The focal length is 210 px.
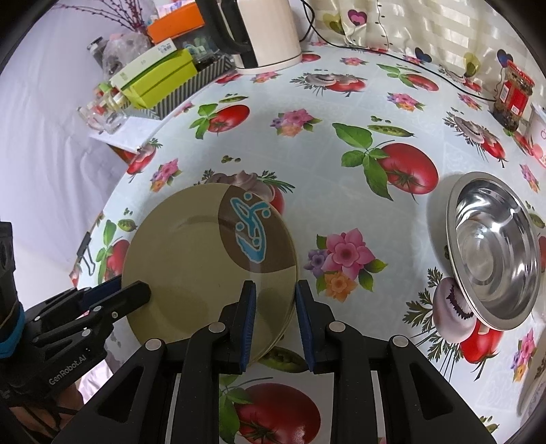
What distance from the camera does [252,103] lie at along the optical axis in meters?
0.272

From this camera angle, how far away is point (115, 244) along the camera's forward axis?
229mm

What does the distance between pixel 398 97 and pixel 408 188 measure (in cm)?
17.2

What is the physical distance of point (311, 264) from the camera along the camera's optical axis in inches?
6.17

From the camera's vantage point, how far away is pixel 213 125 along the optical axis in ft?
0.887

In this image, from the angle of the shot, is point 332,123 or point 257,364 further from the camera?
point 332,123

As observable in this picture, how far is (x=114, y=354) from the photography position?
16.1 cm

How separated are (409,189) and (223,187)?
0.163m

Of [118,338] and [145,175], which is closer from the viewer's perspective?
[118,338]

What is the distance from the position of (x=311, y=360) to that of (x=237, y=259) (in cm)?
9.0

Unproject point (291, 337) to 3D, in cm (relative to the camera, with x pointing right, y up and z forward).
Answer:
(1.4, -7.6, 13.8)

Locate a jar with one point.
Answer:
[512, 96]

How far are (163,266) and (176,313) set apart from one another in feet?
0.129

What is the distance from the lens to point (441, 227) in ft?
0.454

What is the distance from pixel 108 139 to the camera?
1.424ft

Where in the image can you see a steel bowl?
(495, 253)

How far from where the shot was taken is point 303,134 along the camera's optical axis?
0.710 ft

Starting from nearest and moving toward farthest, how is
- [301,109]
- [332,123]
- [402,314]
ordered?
[402,314]
[332,123]
[301,109]

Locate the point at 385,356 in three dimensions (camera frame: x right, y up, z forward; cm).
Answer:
(4.3, -4.7, 6.1)
